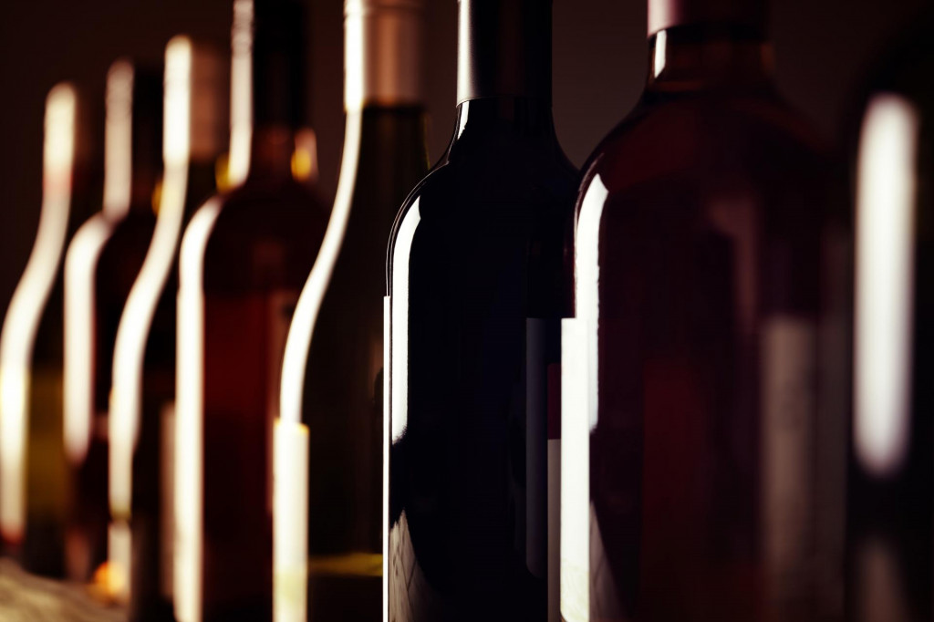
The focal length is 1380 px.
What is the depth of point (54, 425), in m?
0.879
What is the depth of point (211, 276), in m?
0.636
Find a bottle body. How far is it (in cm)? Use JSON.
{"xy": [476, 370], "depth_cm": 49.8}
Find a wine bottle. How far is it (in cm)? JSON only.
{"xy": [155, 336], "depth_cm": 71.2}
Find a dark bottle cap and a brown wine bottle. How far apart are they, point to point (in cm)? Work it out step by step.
Dark bottle cap: pixel (148, 120), depth ≈ 78.5 cm
Brown wine bottle: pixel (105, 299), depth ≈ 78.1 cm
Gap in the image plane ≈ 10.5 cm
Depth gap = 78.5 - 78.1 = 0.4 cm
Straight-line distance = sqrt(gap in the image plane^2 + depth gap^2) = sqrt(10.5^2 + 0.4^2) = 10.5 cm
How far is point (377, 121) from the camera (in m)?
0.583
